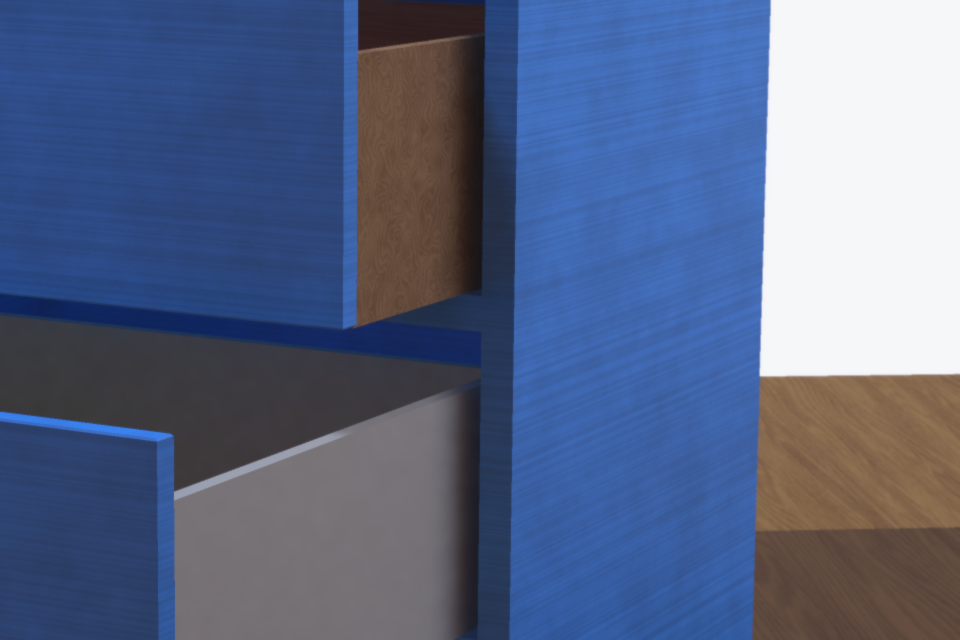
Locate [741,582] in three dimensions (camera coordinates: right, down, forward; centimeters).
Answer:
(14.9, 15.0, 164.5)

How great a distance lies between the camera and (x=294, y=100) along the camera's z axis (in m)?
1.25

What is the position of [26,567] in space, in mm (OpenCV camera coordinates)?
(-184, 101, 1171)

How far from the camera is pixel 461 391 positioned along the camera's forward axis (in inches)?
53.96

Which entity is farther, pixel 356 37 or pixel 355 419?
pixel 355 419

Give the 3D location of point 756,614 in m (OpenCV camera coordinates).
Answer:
(0.202, 0.215, 2.105)

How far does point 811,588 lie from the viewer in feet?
7.14

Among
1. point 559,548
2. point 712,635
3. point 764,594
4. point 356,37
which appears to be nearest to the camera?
point 356,37

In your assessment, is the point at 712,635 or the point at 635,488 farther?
the point at 712,635

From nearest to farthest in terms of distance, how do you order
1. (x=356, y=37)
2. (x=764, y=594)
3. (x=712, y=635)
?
1. (x=356, y=37)
2. (x=712, y=635)
3. (x=764, y=594)

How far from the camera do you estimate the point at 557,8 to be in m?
1.36

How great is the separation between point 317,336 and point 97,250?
470 mm

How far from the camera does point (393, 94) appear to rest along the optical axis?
1.28 metres

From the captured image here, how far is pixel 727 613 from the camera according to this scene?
5.347ft

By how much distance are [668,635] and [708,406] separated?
0.416 feet

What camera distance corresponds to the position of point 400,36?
1585mm

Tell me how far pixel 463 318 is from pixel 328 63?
17.4cm

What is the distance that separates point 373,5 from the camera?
1590 millimetres

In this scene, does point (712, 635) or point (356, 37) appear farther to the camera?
point (712, 635)

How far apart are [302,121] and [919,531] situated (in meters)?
1.21

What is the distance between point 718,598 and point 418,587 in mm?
315

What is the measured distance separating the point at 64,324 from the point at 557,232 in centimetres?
30.5

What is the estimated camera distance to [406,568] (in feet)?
4.38
